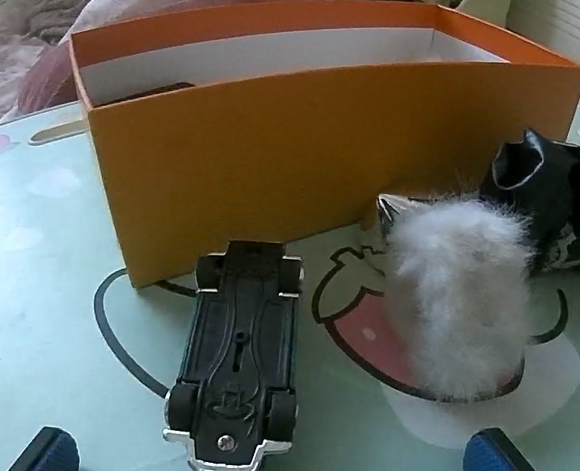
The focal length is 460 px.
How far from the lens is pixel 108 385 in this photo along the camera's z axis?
5.02 inches

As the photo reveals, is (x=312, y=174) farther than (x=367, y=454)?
Yes

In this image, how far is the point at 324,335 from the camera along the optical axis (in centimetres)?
15.0

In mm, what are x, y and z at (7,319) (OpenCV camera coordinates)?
(-104, 27, 143)

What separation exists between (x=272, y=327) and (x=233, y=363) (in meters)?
0.015

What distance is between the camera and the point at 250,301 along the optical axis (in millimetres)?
126

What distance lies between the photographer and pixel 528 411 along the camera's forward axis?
129 millimetres

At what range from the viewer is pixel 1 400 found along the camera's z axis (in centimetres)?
11.7

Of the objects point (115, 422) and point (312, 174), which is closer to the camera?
point (115, 422)

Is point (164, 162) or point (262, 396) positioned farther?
point (164, 162)

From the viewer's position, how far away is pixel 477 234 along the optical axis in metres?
0.122

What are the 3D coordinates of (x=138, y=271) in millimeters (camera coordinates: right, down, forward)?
(-53, 12, 156)

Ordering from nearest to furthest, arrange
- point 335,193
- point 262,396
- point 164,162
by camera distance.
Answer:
point 262,396 < point 164,162 < point 335,193

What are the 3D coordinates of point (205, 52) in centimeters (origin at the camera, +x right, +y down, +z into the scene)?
(-4.3, -10.0, 23.0)

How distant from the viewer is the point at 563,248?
0.534ft

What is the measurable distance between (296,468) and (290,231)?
0.092 metres

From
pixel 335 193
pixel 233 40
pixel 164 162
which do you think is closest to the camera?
pixel 164 162

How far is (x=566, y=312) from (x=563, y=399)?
1.84 inches

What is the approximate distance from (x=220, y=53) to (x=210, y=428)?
20.0 cm

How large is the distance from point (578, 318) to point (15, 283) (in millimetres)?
232

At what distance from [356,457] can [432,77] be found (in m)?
0.134

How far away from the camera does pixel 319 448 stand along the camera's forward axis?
0.118 m

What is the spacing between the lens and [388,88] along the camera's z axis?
155mm
